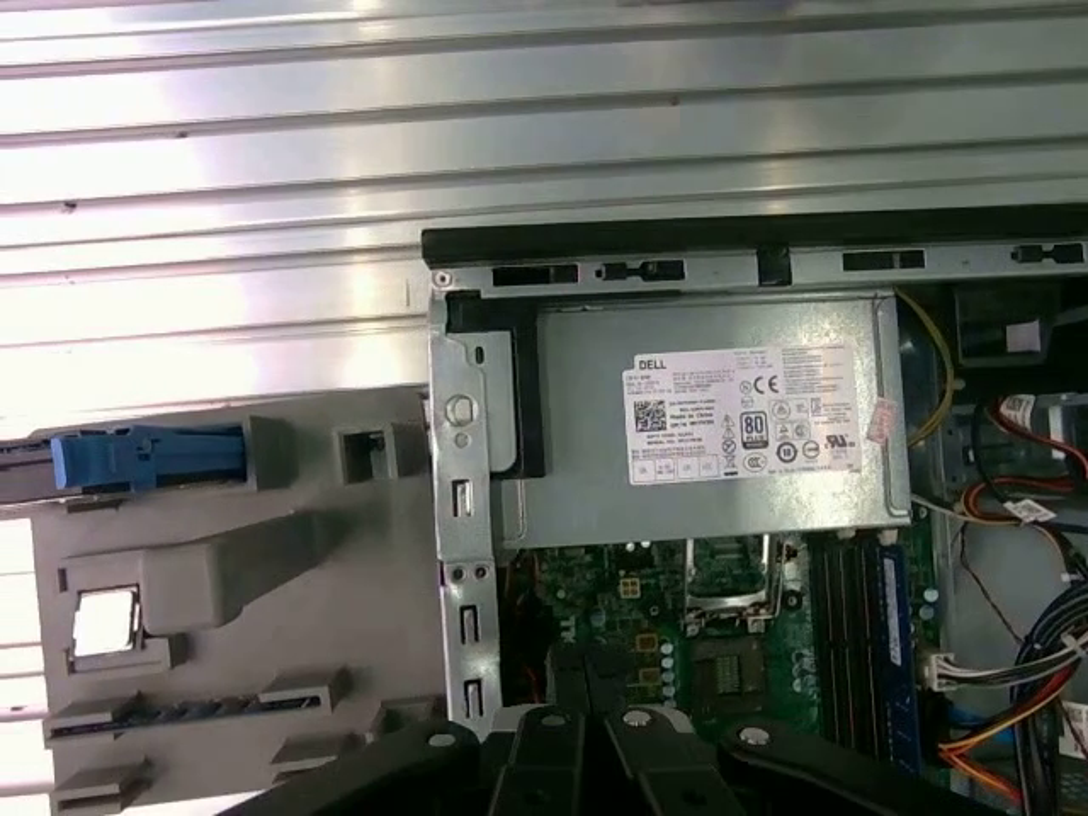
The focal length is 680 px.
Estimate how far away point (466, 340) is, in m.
0.208
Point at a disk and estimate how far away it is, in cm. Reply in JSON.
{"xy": [147, 461], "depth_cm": 24.6}
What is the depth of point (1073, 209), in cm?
21.4
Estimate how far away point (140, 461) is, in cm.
24.2
